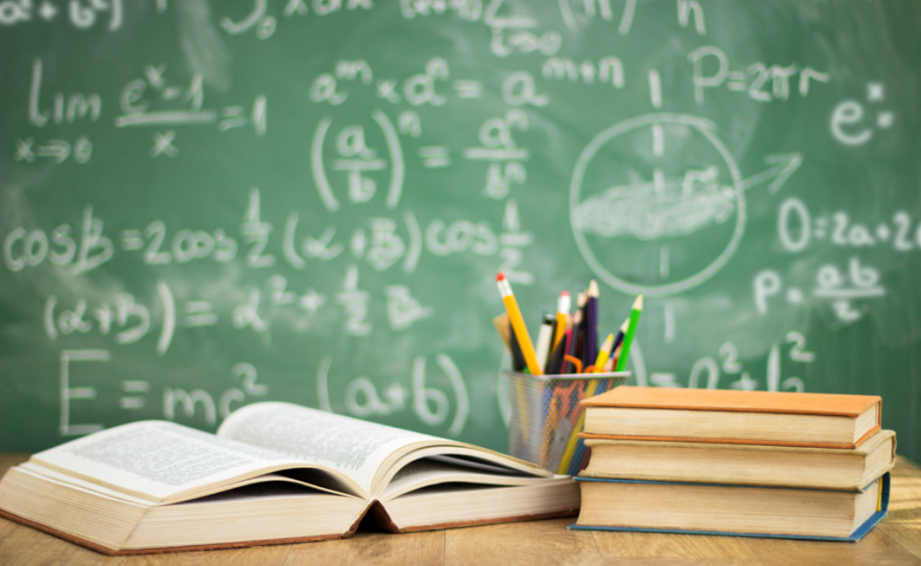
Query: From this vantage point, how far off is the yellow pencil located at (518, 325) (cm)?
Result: 81.9
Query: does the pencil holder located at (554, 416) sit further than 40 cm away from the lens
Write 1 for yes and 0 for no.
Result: 1
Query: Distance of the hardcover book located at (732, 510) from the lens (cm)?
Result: 67.7
